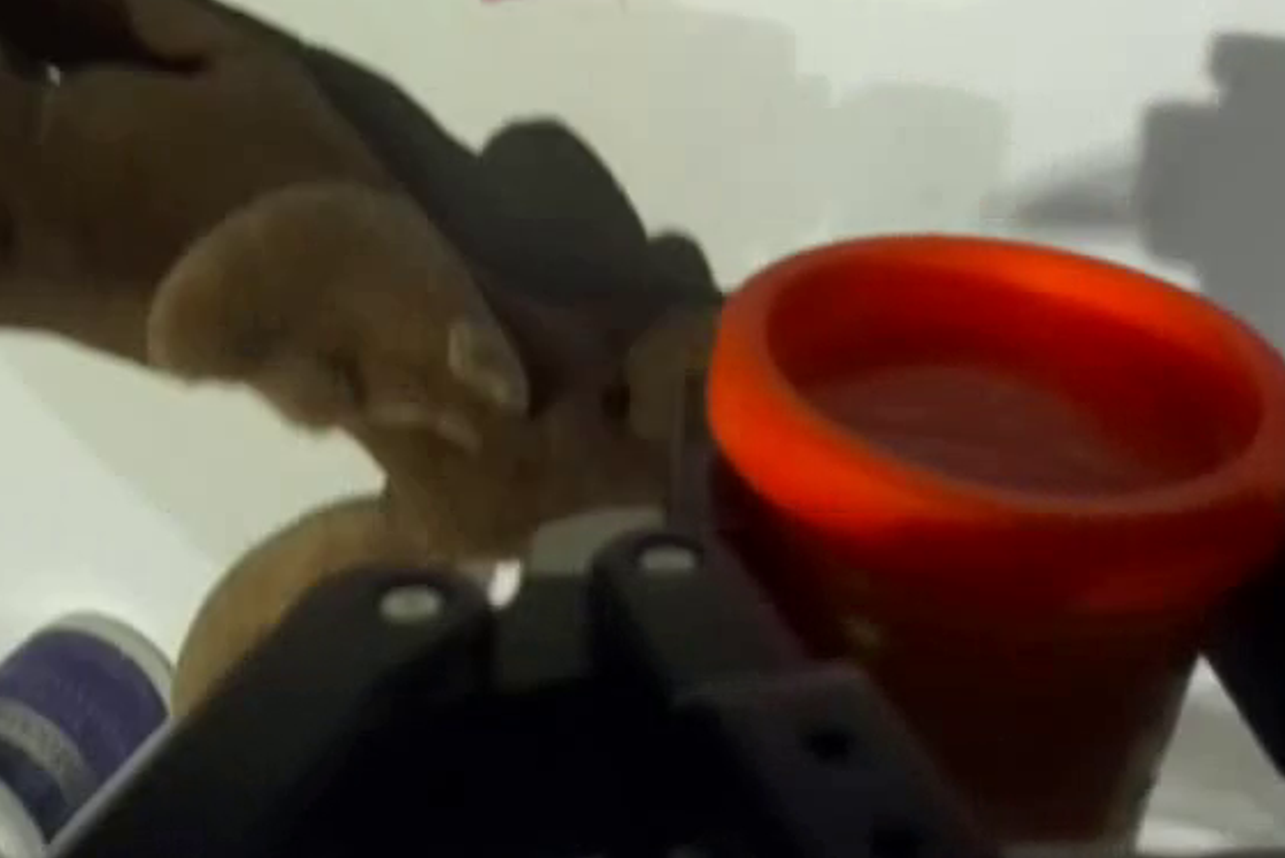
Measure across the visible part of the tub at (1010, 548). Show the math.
Real span ≈ 4.7 cm
Edges: (715, 345), (1207, 629)
Apparent span = sqrt((1207 - 715)^2 + (629 - 345)^2) = 568 px
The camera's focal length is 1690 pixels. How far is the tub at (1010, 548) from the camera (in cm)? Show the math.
Depth = focal length * real span / apparent span = 1690 * 4.7 / 568 = 14.0 cm
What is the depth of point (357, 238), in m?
0.272
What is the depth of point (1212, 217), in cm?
29.7
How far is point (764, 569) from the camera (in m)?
0.139
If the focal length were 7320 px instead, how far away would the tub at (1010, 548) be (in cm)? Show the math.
Depth = focal length * real span / apparent span = 7320 * 4.7 / 568 = 60.6 cm
